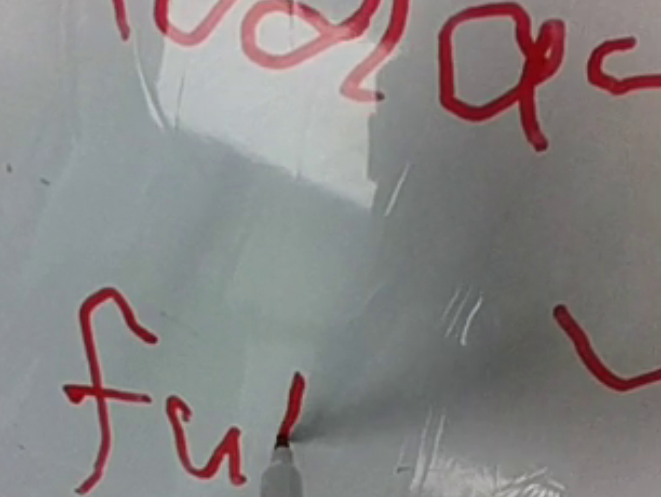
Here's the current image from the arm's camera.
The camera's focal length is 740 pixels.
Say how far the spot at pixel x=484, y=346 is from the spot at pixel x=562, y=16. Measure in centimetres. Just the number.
6.1
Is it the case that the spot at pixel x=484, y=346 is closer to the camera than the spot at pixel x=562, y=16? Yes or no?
No
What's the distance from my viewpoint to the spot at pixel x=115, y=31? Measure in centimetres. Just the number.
12.7
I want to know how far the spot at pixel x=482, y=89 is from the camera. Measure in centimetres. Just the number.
11.8
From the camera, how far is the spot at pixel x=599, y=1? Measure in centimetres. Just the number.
10.9
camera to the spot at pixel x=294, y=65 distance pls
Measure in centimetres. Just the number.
12.3
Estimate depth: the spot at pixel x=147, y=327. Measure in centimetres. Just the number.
15.0
